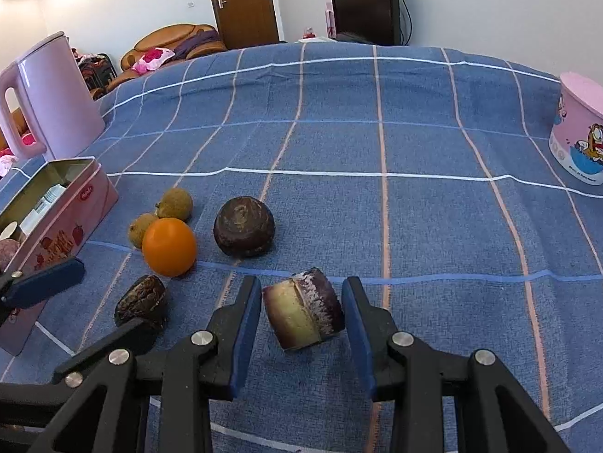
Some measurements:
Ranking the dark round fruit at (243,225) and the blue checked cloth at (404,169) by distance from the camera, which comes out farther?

blue checked cloth

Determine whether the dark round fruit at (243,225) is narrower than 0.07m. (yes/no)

Yes.

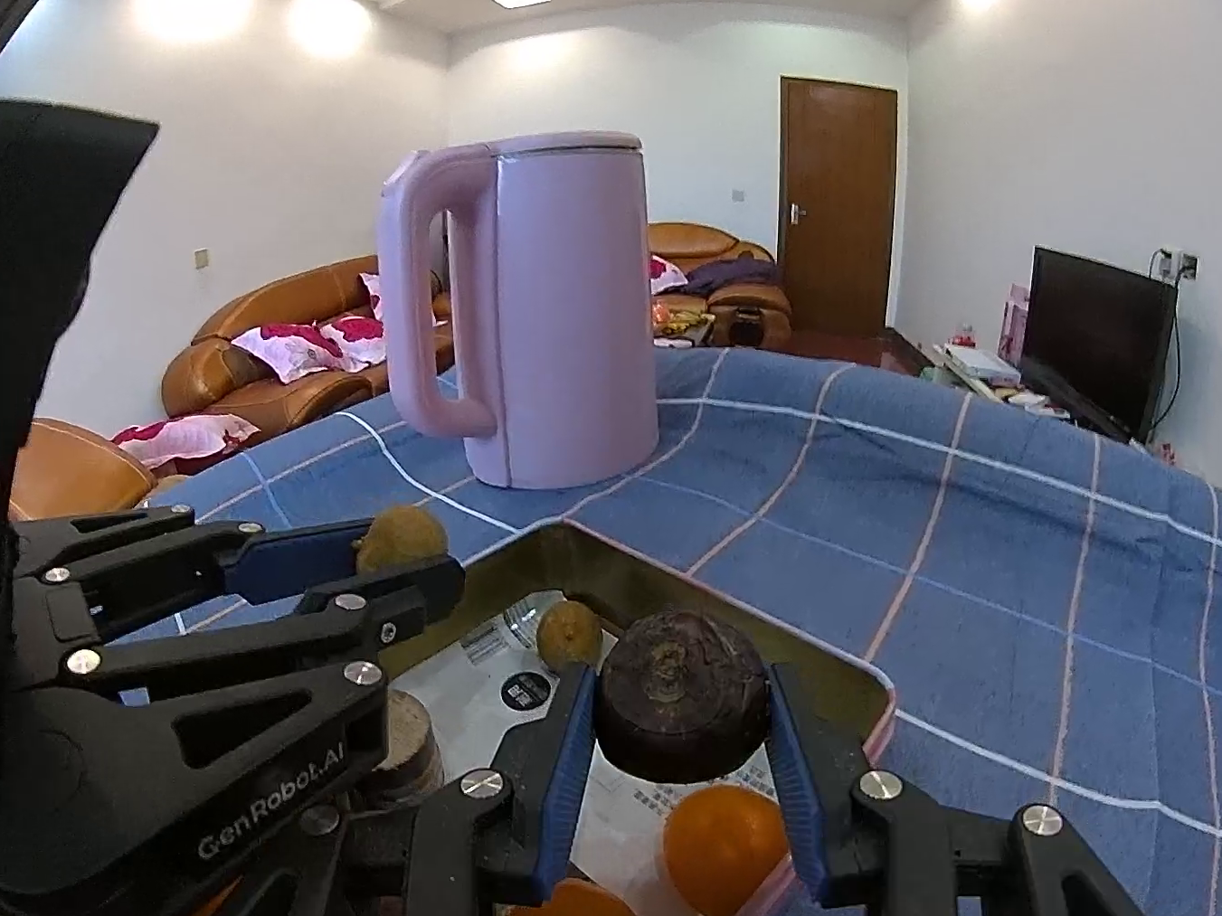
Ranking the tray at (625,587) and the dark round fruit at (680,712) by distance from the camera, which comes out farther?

tray

